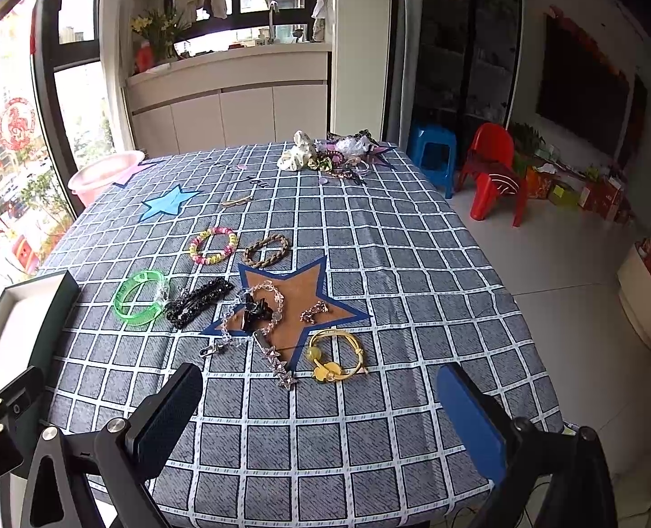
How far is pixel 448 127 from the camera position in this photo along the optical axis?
1556mm

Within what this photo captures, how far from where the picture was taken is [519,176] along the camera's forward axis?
54.18 inches

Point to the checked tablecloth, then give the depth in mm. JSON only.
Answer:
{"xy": [371, 430], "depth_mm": 186}

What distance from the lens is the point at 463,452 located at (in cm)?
16.4

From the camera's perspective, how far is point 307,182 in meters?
0.484

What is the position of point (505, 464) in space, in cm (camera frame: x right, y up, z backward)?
(4.8, -5.1, -4.7)

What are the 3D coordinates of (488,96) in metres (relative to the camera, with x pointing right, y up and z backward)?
(1.160, 1.230, -1.466)

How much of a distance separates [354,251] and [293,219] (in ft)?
0.351

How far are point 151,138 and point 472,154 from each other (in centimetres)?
187.9

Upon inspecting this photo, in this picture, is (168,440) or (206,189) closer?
(168,440)

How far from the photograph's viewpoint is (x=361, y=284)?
30.2cm

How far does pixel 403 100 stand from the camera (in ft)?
3.915

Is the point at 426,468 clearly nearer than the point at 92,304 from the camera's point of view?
Yes

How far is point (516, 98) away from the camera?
57.15 inches

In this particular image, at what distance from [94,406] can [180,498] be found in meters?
0.127

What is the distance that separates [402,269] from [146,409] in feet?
0.983

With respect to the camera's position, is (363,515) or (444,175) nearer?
(363,515)

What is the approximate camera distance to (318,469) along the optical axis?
0.163 m
